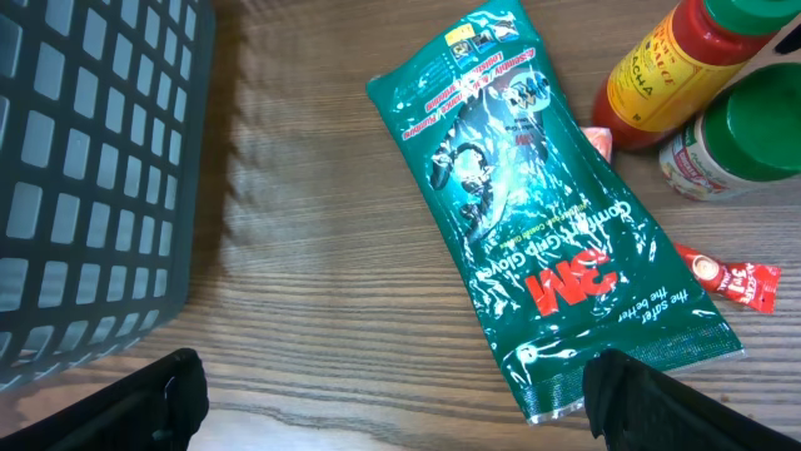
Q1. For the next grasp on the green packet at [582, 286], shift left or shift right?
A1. Right

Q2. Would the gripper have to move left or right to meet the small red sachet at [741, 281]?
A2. Right

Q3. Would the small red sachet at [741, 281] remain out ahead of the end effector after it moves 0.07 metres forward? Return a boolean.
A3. True

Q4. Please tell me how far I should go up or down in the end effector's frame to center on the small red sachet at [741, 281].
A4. 0.087 metres down

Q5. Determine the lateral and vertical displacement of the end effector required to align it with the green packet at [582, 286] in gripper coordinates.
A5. 0.121 metres right / 0.083 metres down

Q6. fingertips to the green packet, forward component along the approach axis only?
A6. ~0.155 metres

